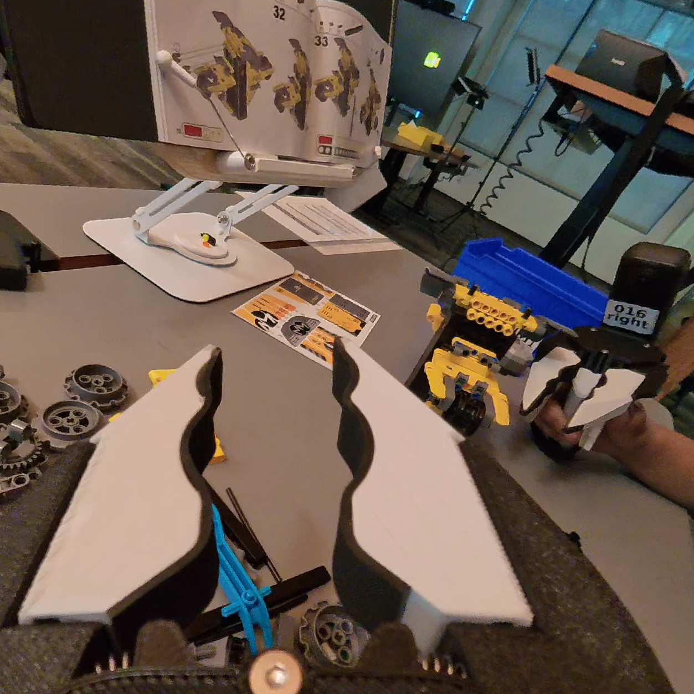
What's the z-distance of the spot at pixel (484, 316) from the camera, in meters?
0.396 m

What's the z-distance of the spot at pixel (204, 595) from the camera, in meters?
0.067 m

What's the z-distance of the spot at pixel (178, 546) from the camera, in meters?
0.065 m

